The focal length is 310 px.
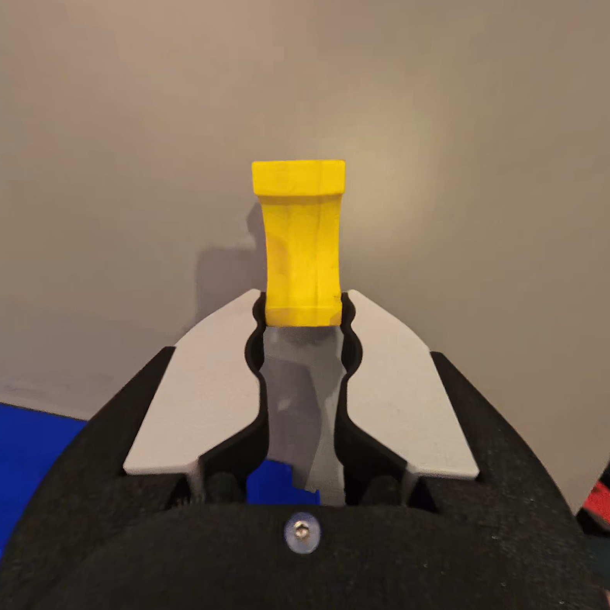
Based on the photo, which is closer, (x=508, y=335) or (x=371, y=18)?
(x=371, y=18)

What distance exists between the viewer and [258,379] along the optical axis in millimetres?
82

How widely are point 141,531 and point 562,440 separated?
0.29m

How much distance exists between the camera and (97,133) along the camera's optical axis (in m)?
0.18

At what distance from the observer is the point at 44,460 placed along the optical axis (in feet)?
0.58

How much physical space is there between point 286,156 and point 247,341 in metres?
0.13

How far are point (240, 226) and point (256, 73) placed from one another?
0.08 metres

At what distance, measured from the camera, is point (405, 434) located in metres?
0.07

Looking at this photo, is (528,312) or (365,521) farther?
(528,312)

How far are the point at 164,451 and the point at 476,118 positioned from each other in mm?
223

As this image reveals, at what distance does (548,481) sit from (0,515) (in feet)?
0.69

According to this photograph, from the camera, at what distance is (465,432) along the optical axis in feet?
0.23

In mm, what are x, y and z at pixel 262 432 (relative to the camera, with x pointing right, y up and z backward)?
(-10, -30, -72)

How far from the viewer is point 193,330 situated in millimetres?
100

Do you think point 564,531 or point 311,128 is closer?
point 564,531

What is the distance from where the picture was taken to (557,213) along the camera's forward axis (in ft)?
0.64

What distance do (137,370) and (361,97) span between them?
22.5 centimetres

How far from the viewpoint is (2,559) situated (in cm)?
4.8

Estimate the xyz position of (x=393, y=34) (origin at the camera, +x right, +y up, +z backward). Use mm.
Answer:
(48, 146, -174)

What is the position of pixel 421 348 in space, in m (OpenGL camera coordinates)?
(0.035, -0.013, -0.095)

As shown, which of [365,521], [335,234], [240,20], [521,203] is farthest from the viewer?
[521,203]

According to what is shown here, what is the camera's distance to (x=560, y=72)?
0.18 m

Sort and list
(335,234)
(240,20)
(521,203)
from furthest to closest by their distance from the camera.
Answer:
(521,203) → (240,20) → (335,234)
